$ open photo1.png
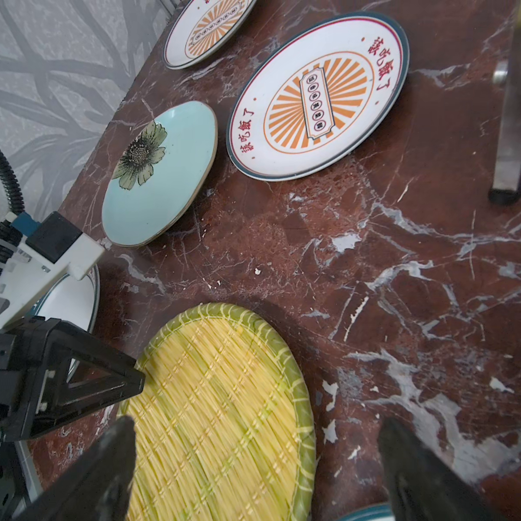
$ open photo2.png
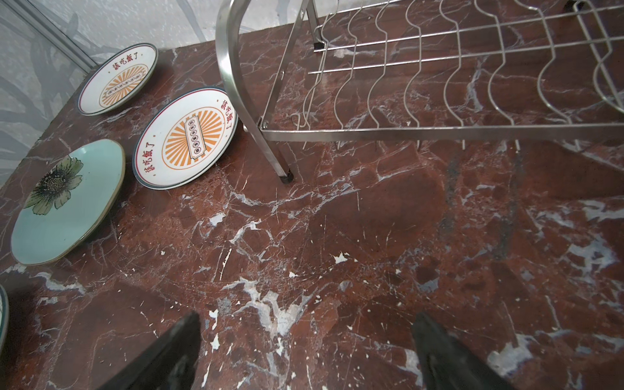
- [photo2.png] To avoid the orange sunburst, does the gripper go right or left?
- Right
